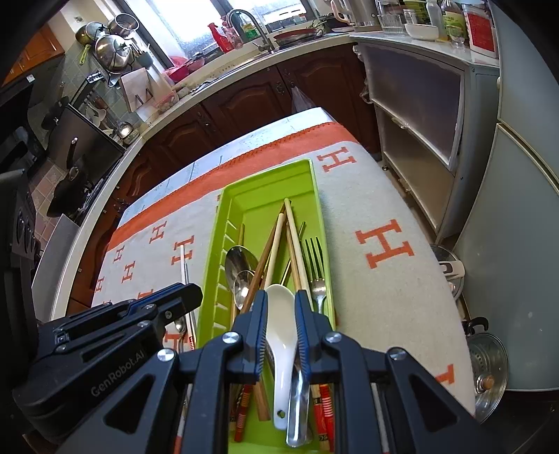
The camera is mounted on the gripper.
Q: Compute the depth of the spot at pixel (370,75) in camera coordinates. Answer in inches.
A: 24.7 in.
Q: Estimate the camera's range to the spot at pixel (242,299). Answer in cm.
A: 19.0 cm.
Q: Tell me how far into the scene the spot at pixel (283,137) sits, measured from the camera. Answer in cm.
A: 37.4 cm.
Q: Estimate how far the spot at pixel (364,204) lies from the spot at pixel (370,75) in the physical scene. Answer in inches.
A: 32.2 in.
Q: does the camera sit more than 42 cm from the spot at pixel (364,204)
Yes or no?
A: No.
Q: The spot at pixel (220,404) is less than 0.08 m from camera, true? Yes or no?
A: Yes.
